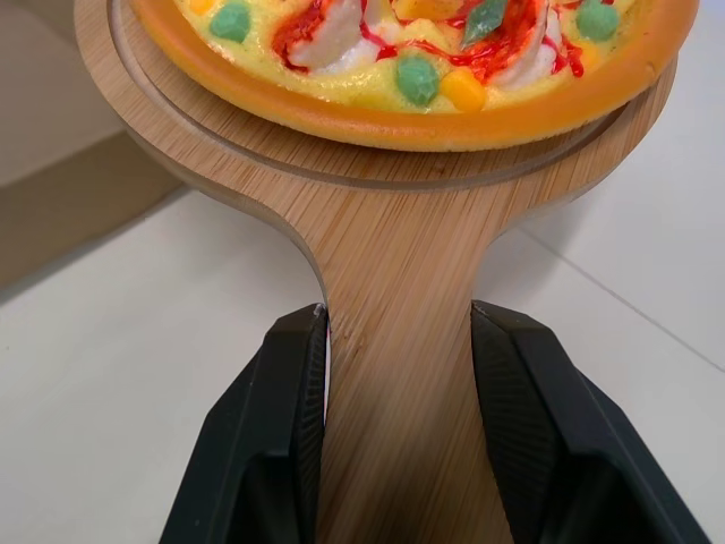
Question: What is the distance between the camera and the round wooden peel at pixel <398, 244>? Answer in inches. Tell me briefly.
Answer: Looks like 4.2 inches.

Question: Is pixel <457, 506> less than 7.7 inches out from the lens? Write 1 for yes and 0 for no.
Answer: 1

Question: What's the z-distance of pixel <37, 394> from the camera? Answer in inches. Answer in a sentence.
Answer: Pixel <37, 394> sits about 6.1 inches away.

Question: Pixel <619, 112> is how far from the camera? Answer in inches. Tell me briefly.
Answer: 5.0 inches.

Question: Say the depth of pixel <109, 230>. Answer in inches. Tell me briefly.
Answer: 7.6 inches, roughly.

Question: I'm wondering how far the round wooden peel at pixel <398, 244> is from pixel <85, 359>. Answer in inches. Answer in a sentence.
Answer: I'd say 5.2 inches.

